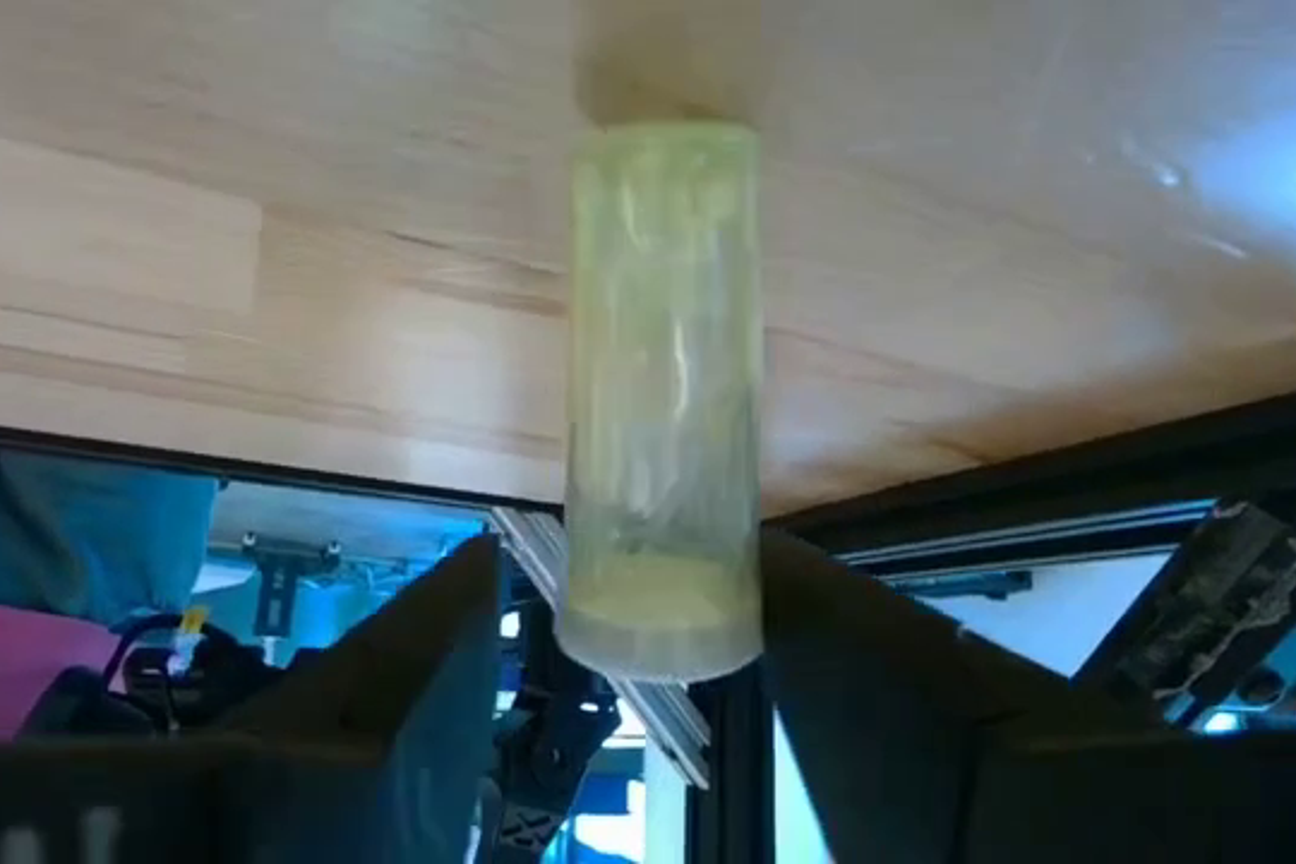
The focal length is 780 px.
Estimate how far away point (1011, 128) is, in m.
0.086
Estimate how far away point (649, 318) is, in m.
0.092
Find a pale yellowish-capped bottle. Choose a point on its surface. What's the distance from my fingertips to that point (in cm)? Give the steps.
Where the fingertips would meet: at (644, 559), depth ≈ 10.9 cm
Pale yellowish-capped bottle: at (666, 397), depth ≈ 9.3 cm
Forward = object depth − fingertip depth = 9.3 − 10.9 = -1.6 cm
Right of the fingertips ≈ 0.1 cm
Down from the fingertips ≈ -2.2 cm
Distance = √(forward² + right² + down²) = √((-1.6)² + 0.1² + (-2.2)²) = 2.7 cm
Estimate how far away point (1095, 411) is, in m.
0.173
